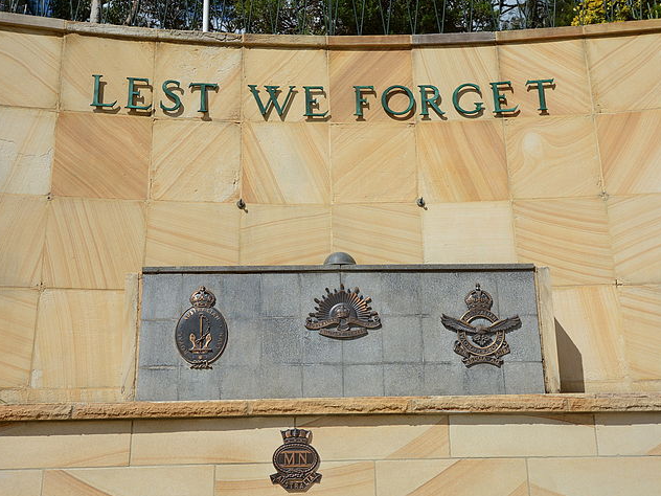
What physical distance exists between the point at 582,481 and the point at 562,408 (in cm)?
71

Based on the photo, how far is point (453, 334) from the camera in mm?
7633

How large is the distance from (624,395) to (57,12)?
1646 centimetres

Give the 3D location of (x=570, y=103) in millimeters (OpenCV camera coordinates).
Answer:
(3251, -1962, 9868)

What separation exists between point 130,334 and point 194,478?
5.42ft

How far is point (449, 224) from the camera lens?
9536mm

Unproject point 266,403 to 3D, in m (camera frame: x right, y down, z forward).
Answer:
(-0.63, 1.51, 7.03)

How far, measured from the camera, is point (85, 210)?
9170mm

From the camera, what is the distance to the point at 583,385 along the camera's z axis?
8670 millimetres

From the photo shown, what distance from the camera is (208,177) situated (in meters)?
9.58

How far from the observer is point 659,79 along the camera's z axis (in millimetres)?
9797

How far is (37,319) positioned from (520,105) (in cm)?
685

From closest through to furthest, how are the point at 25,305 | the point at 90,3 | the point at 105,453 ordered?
the point at 105,453
the point at 25,305
the point at 90,3

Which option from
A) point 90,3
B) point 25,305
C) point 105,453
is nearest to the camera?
point 105,453

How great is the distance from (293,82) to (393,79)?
1401 millimetres

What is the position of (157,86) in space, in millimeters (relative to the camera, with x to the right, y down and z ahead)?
(-2350, -2193, 9829)

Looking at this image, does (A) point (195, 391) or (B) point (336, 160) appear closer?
(A) point (195, 391)

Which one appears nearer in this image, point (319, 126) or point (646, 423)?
point (646, 423)

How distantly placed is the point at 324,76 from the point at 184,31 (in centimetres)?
203

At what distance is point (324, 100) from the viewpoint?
32.9 ft

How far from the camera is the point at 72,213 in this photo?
913 centimetres

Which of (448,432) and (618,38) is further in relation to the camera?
(618,38)

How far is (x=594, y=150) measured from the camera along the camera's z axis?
378 inches
